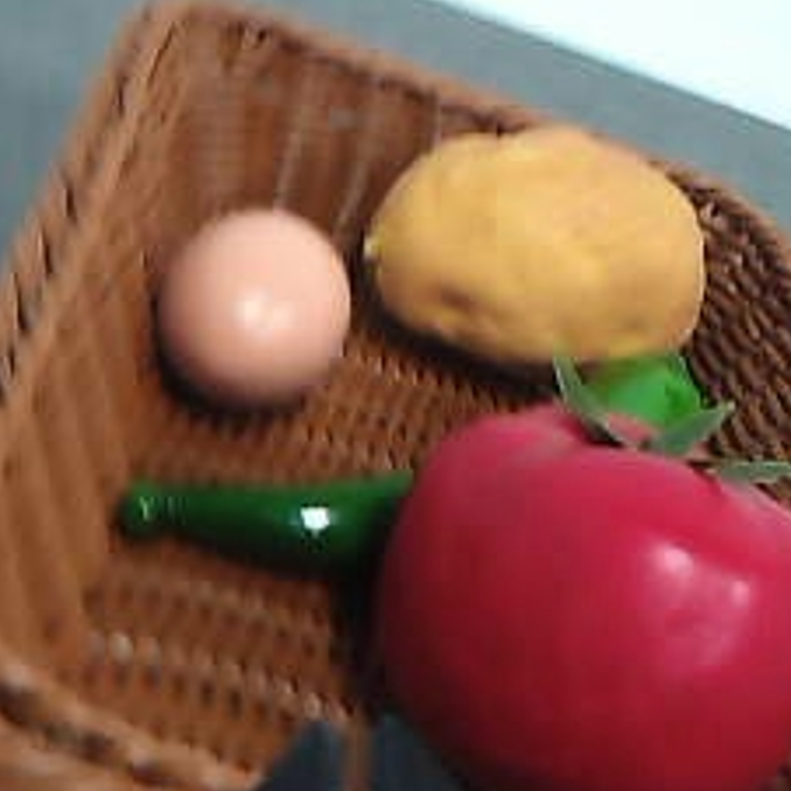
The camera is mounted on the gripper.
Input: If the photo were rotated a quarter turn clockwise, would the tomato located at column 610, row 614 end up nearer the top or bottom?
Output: Bottom
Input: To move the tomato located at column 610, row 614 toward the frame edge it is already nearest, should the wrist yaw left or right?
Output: Left
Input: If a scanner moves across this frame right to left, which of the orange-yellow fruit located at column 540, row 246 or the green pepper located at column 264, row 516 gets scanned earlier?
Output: The orange-yellow fruit
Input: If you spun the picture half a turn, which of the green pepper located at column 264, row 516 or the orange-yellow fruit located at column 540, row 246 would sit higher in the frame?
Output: The green pepper
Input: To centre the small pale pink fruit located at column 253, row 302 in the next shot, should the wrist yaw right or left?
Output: Left
